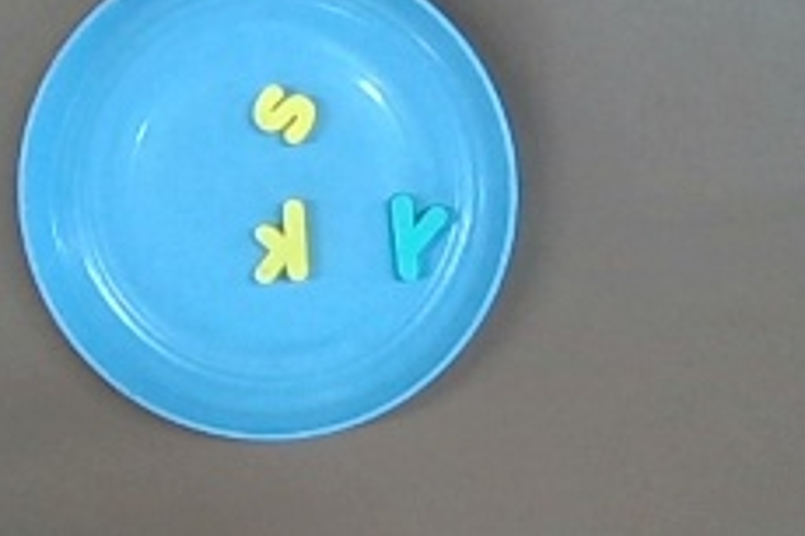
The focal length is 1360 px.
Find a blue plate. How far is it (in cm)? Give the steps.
Position in the image: (267, 75)
Endpoints: (92, 15), (444, 367)
Size in pixels = sqrt((444 - 92)**2 + (367 - 15)**2) = 498 px
Actual size ~ 19.8 cm
Distance from the camera = focal length * actual size / size in pixels = 1360 * 19.8 / 498 = 54.1 cm
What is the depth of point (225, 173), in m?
0.556
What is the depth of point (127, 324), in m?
0.559
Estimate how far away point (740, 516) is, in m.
0.567
